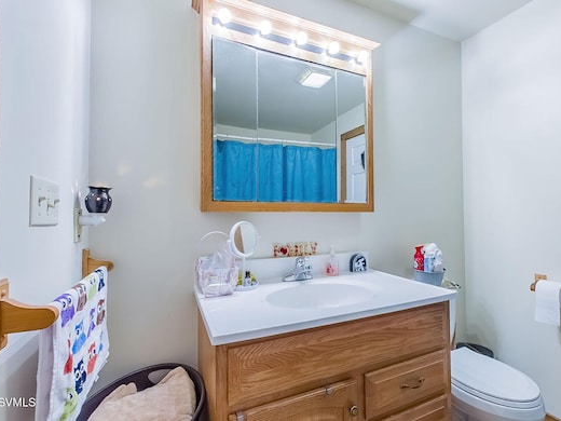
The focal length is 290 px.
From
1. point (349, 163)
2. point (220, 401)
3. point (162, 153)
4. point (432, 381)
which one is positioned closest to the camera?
point (220, 401)

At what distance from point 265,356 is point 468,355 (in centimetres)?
128

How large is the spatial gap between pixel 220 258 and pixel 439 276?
122 cm

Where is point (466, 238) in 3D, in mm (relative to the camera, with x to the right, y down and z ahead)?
(1317, 193, 1984)

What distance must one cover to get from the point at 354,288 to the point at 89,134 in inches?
52.2

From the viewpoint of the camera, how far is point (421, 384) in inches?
43.2

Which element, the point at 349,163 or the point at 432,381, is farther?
the point at 349,163

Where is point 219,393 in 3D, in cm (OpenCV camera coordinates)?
(-17, 52, 84)

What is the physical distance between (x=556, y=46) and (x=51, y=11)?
226 centimetres

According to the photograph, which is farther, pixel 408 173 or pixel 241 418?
pixel 408 173

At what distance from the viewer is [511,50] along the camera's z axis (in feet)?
5.63

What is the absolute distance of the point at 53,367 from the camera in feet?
1.95

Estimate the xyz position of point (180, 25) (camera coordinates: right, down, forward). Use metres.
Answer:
(-0.46, -0.86, 1.37)

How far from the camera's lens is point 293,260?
4.98 ft

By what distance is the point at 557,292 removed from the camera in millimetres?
1428

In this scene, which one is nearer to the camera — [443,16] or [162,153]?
[162,153]

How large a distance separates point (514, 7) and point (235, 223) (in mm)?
2067

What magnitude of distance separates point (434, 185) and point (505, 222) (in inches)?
18.7

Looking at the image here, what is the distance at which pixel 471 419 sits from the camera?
1376 millimetres

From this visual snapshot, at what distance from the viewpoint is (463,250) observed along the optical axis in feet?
6.54

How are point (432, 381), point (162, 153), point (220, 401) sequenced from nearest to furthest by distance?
point (220, 401)
point (432, 381)
point (162, 153)

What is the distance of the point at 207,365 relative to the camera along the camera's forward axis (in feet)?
3.41

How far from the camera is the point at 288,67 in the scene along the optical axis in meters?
1.52
